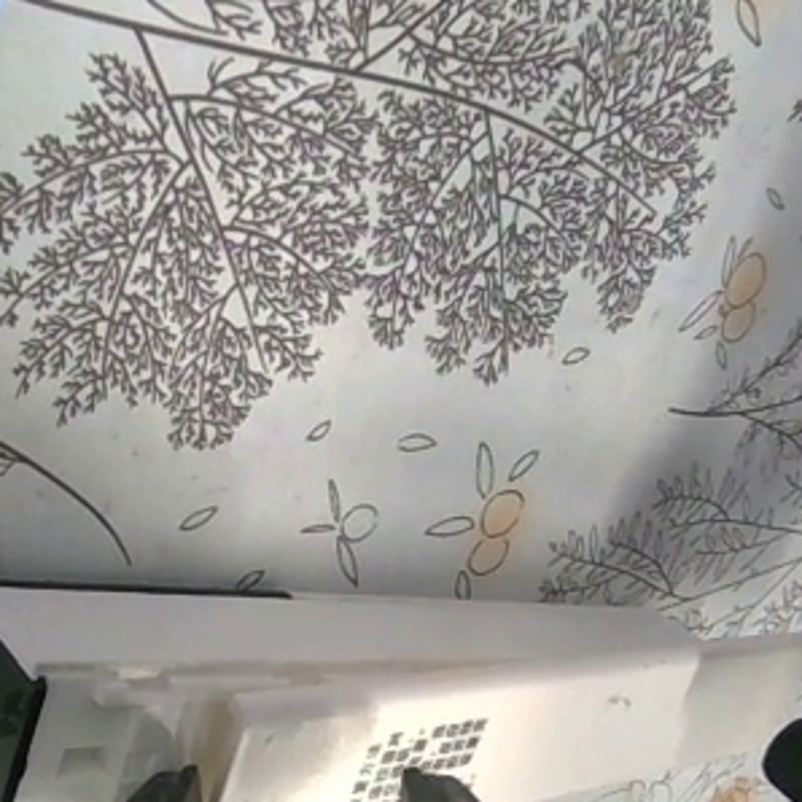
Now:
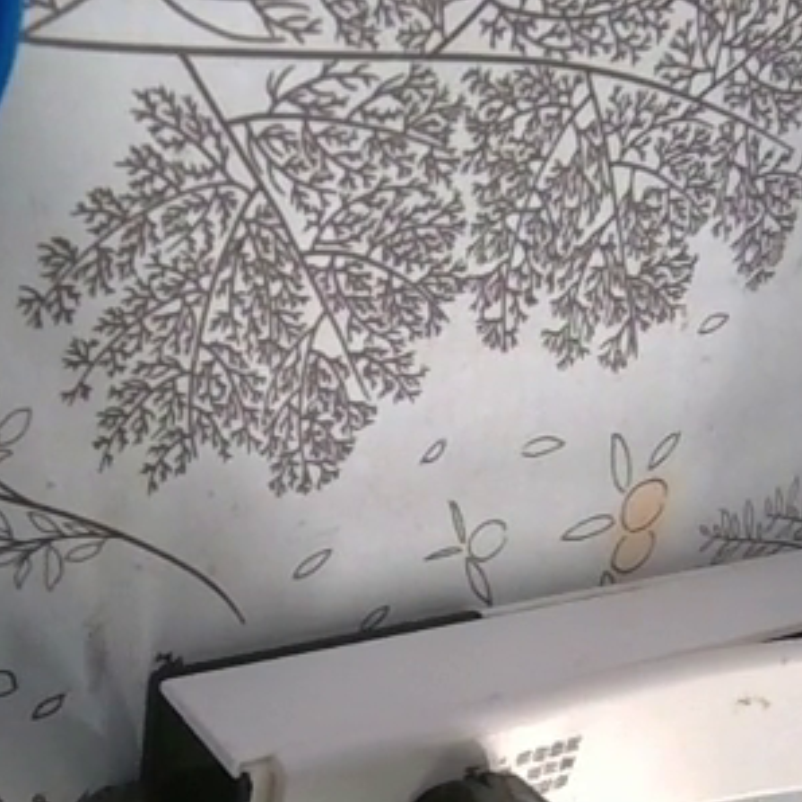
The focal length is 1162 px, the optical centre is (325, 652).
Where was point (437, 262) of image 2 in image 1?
[339, 257]
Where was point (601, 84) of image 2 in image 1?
[497, 125]
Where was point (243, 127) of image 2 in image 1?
[183, 105]
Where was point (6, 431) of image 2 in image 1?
out of view
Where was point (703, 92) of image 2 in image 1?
[583, 148]
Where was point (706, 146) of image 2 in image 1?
[582, 196]
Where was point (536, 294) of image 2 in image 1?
[424, 302]
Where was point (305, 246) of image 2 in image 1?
[225, 221]
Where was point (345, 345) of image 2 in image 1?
[251, 318]
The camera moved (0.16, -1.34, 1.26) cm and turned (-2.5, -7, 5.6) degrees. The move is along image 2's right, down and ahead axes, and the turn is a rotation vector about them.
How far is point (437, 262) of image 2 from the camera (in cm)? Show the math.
In image 1: (339, 257)
Lens distortion: small
Without the rotation = (339, 257) rotated by (2.5, 7, -5.6) degrees = (441, 190)
Disparity in y = 190 - 262 = -72 px
Pixels from centre = 190 - 652 = -462 px
Depth = (focal length × move down - pixels from centre × move ahead) / disparity = (1162 × (-1.34) - (-462) × 1.26) / (-72) = (-1557.08 - (-582.12)) / (-72) = -974.96 / (-72) = 13.5 cm
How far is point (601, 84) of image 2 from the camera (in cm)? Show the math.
In image 1: (497, 125)
Lens distortion: small
Without the rotation = (497, 125) rotated by (2.5, 7, -5.6) degrees = (593, 27)
Disparity in y = 27 - 84 = -57 px
Pixels from centre = 27 - 652 = -625 px
Depth = (focal length × move down - pixels from centre × move ahead) / disparity = (1162 × (-1.34) - (-625) × 1.26) / (-57) = (-1557.08 - (-787.5)) / (-57) = -769.58 / (-57) = 13.5 cm
